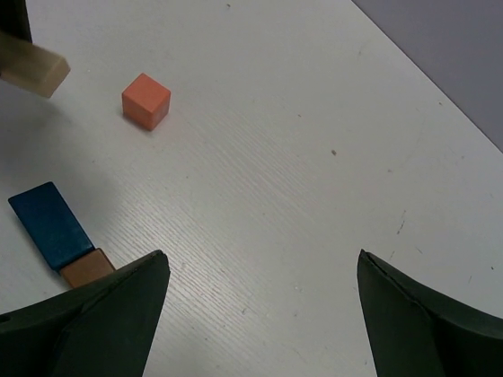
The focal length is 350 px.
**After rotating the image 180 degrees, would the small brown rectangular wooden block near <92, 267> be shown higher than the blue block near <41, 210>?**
yes

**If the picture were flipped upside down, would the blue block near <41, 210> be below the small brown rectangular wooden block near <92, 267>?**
yes

